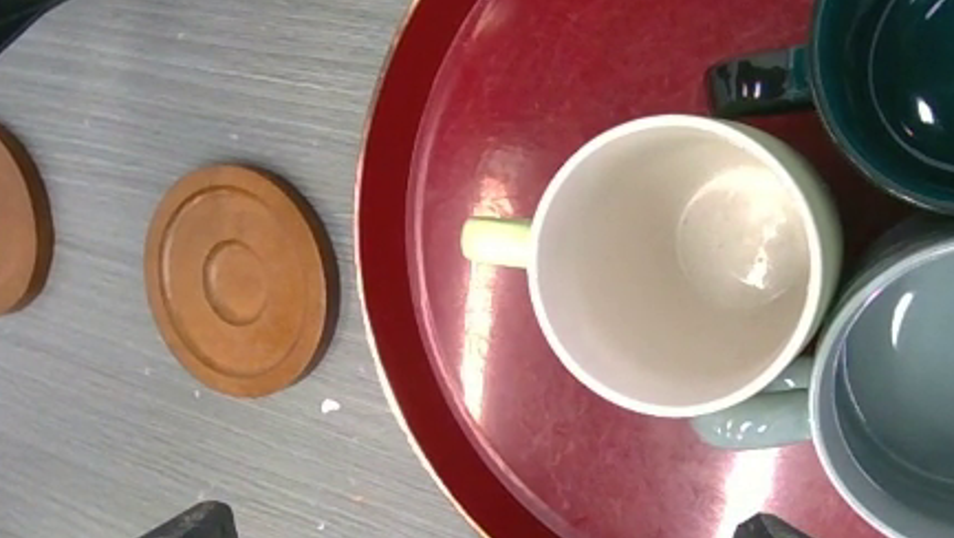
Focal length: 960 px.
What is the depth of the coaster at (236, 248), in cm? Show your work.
Physical size ≈ 10.7 cm
Edge pixels: (241, 168), (241, 395)
Size in the image = 395 − 168 = 227 px
Depth = focal length × physical size ÷ size in the image = 960 × 10.7 ÷ 227 = 45.3 cm
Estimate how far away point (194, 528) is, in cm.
13.1
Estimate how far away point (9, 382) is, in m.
0.55
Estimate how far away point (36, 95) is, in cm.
48.9
